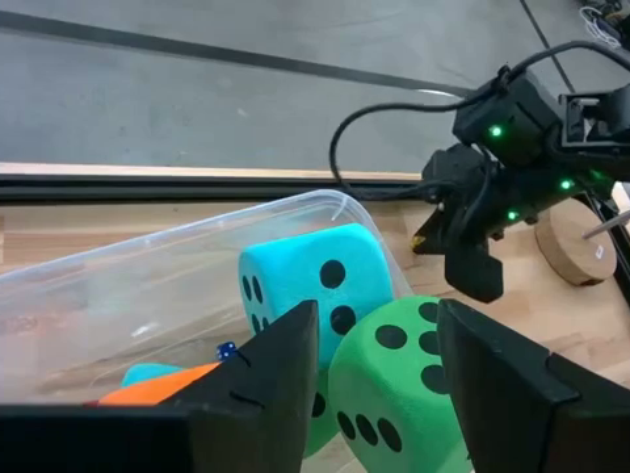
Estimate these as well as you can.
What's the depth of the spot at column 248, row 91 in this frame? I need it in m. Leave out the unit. 1.71
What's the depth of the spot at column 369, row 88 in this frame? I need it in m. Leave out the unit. 2.03
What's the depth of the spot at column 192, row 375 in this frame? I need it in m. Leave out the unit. 0.21
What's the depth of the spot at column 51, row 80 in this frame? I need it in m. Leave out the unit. 1.39
